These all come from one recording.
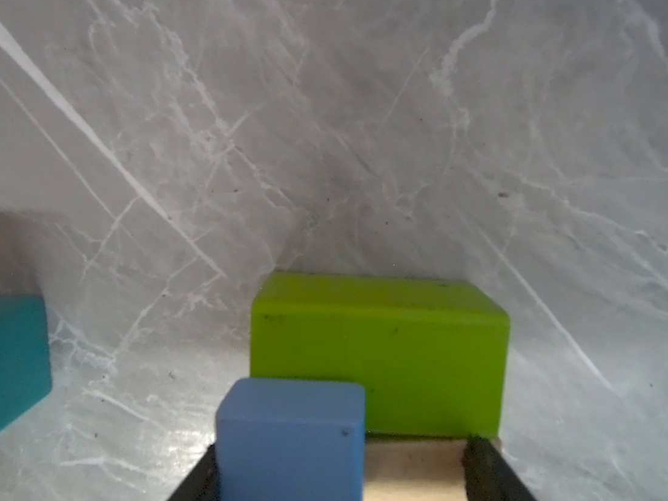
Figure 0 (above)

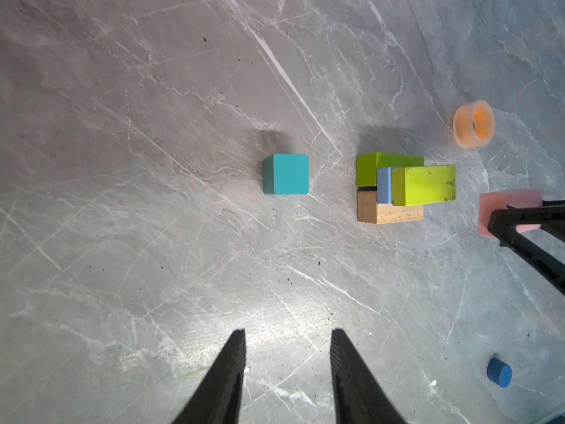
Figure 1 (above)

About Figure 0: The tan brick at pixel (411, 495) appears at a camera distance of 4.0in.
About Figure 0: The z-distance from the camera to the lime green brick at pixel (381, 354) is 3.7in.
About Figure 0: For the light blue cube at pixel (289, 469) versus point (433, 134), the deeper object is point (433, 134).
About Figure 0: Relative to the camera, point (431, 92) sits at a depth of 4.5in.
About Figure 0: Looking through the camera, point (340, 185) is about 4.7in away.
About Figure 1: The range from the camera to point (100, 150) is 6.7in.
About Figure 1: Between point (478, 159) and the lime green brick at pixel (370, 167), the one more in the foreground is the lime green brick at pixel (370, 167).
